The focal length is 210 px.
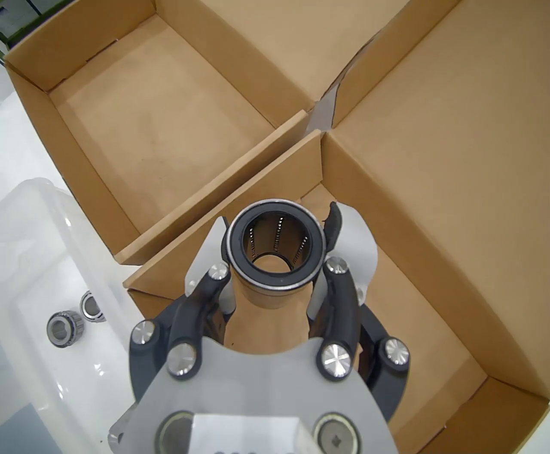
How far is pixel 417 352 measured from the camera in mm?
199

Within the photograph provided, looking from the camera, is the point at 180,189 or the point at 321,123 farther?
the point at 180,189

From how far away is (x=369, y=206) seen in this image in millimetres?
189

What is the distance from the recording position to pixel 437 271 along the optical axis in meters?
0.17

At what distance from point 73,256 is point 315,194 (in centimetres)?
21.5

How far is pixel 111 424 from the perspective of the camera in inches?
7.74

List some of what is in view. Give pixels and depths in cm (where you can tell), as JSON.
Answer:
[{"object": "clear plastic tub", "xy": [38, 241]}, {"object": "cylindrical linear bearing", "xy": [276, 280], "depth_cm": 9.3}]

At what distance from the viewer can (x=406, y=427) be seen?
186 mm

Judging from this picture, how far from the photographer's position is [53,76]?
25.6 cm

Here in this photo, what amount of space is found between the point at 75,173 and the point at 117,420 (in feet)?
0.86

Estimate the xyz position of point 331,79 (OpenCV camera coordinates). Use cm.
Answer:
(5.8, -12.4, 18.0)

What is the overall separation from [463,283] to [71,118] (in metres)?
0.47

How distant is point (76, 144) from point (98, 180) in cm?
6.8

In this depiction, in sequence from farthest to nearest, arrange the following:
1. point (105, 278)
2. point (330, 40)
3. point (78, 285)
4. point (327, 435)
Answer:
1. point (78, 285)
2. point (330, 40)
3. point (105, 278)
4. point (327, 435)

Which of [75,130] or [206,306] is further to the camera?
[75,130]

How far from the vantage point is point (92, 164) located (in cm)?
24.6

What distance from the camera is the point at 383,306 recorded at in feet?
0.68

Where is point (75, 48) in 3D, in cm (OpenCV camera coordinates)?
(-26.1, -23.0, 25.2)
